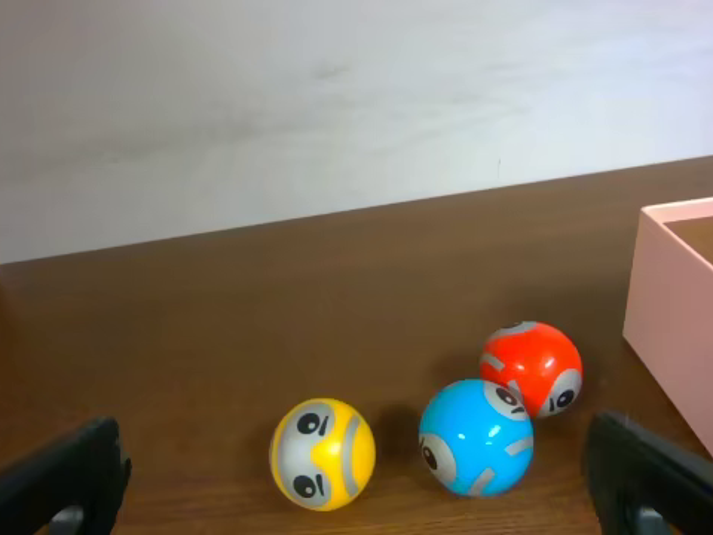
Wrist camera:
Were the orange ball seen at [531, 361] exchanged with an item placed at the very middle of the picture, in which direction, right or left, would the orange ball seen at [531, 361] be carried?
left
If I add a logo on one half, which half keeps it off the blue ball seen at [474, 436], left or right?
left
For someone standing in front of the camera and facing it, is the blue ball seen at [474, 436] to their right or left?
left
